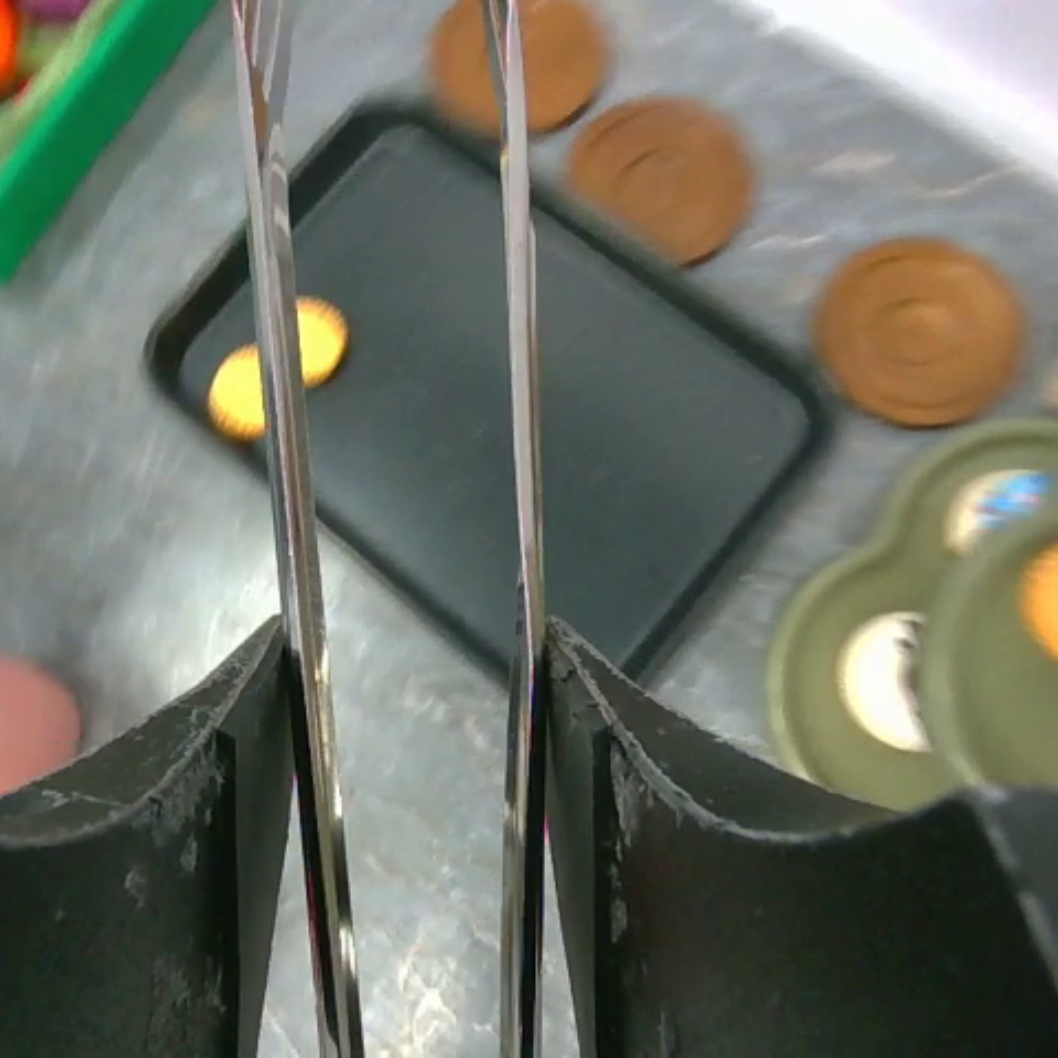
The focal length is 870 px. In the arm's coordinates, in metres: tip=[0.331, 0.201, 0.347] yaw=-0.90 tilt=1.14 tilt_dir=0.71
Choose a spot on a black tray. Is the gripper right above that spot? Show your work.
Black tray: at (682, 419)
Where the gripper would land: (479, 717)
Error right in the image ≈ 0.118 m
Error up in the image ≈ 0.160 m
Image right, in the arm's axes = (cos(yaw), sin(yaw)) = (cos(-0.90), sin(-0.90)) = (0.622, -0.783)
Image up, in the arm's axes = (-sin(yaw), cos(yaw)) = (0.783, 0.622)
Move = error right × image right + error up × image up = 0.118 × (0.622, -0.783) + 0.160 × (0.783, 0.622) = (0.199, 0.007) m
Goal = tip + move = (0.331, 0.201) + (0.199, 0.007) = (0.530, 0.208) m
Length of the move = √(0.199² + 0.007²) = 0.199 m
Lined up (within 0.02 m)? 0.199 ≥ 0.02, so no
